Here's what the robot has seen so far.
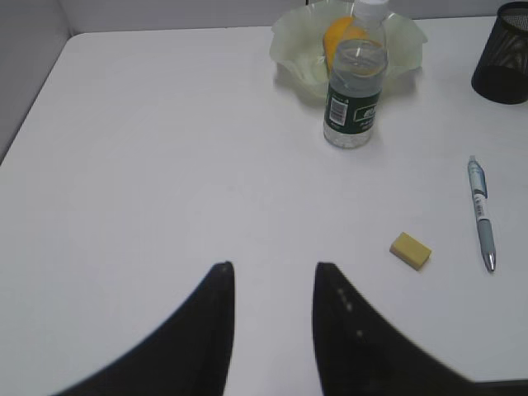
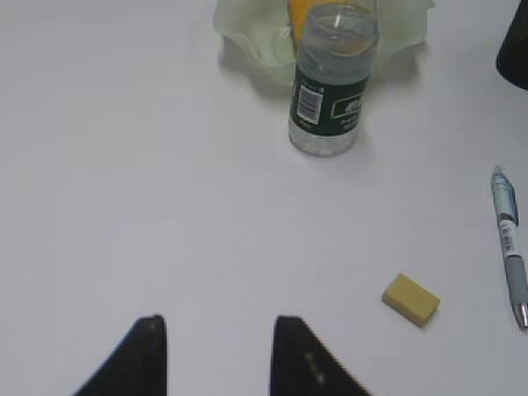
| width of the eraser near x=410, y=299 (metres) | 0.023 |
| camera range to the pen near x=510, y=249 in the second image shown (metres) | 0.412 |
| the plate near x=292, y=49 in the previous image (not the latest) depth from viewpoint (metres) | 0.592 |
